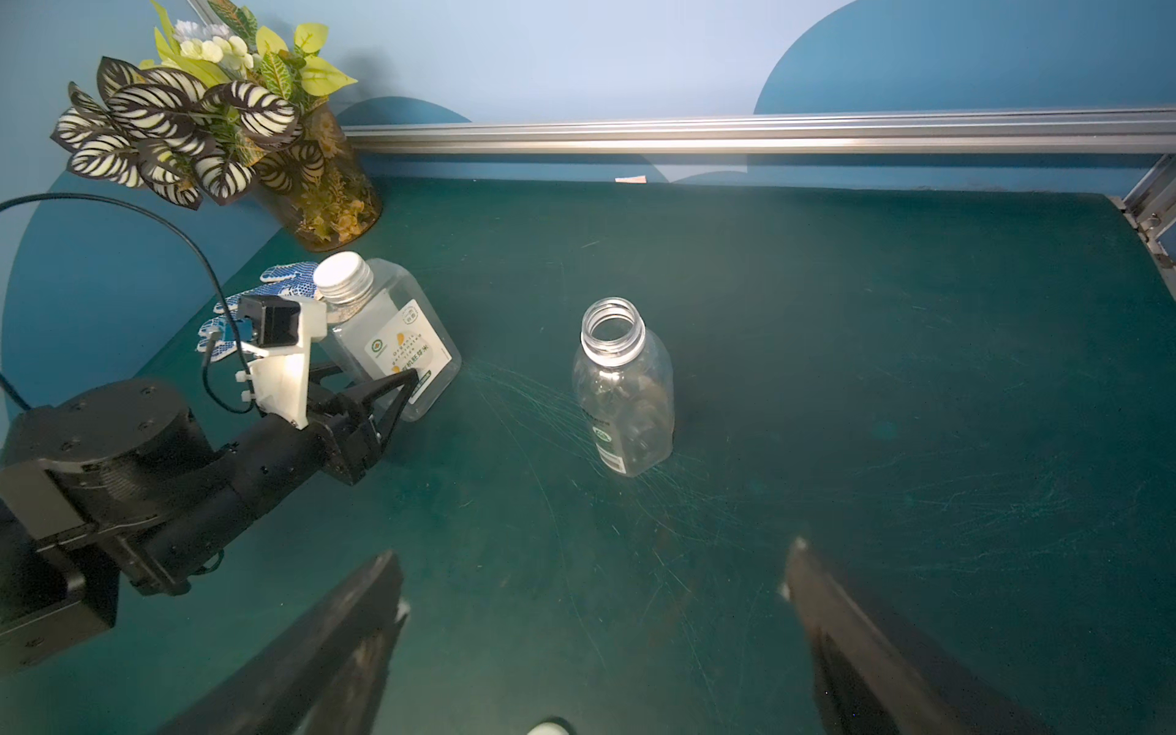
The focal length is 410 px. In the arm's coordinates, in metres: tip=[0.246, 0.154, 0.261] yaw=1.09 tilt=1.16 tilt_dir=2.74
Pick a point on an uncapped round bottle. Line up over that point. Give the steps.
Uncapped round bottle: pixel (624, 394)
Where the gripper would land: (655, 669)
Error right in the image ≈ 0.000 m
Error up in the image ≈ 0.128 m
Image right, in the arm's axes = (cos(yaw), sin(yaw)) = (cos(1.09), sin(1.09)) = (0.462, 0.887)
Image up, in the arm's axes = (-sin(yaw), cos(yaw)) = (-0.887, 0.462)
Move = error right * image right + error up * image up = 0.000 * (0.462, 0.887) + 0.128 * (-0.887, 0.462) = (-0.114, 0.059) m
New position = tip + move = (0.246, 0.154) + (-0.114, 0.059) = (0.132, 0.213) m
Length of the move = sqrt((-0.114)^2 + 0.059^2) = 0.128 m
Lined up to begin with (within 0.02 m)? 0.128 >= 0.02, so no
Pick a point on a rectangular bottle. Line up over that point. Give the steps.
Rectangular bottle: pixel (394, 342)
Where the gripper would land: (655, 669)
Error right in the image ≈ -0.210 m
Error up in the image ≈ 0.220 m
Image right, in the arm's axes = (cos(yaw), sin(yaw)) = (cos(1.09), sin(1.09)) = (0.462, 0.887)
Image up, in the arm's axes = (-sin(yaw), cos(yaw)) = (-0.887, 0.462)
Move = error right * image right + error up * image up = -0.210 * (0.462, 0.887) + 0.220 * (-0.887, 0.462) = (-0.292, -0.085) m
New position = tip + move = (0.246, 0.154) + (-0.292, -0.085) = (-0.046, 0.069) m
Length of the move = sqrt((-0.292)^2 + (-0.085)^2) = 0.304 m
Lined up to begin with (within 0.02 m)? 0.304 >= 0.02, so no
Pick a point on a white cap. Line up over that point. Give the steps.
White cap: pixel (343, 275)
Where the gripper would land: (655, 669)
Error right in the image ≈ -0.220 m
Error up in the image ≈ 0.233 m
Image right, in the arm's axes = (cos(yaw), sin(yaw)) = (cos(1.09), sin(1.09)) = (0.462, 0.887)
Image up, in the arm's axes = (-sin(yaw), cos(yaw)) = (-0.887, 0.462)
Move = error right * image right + error up * image up = -0.220 * (0.462, 0.887) + 0.233 * (-0.887, 0.462) = (-0.308, -0.087) m
New position = tip + move = (0.246, 0.154) + (-0.308, -0.087) = (-0.062, 0.067) m
Length of the move = sqrt((-0.308)^2 + (-0.087)^2) = 0.320 m
Lined up to begin with (within 0.02 m)? 0.320 >= 0.02, so no
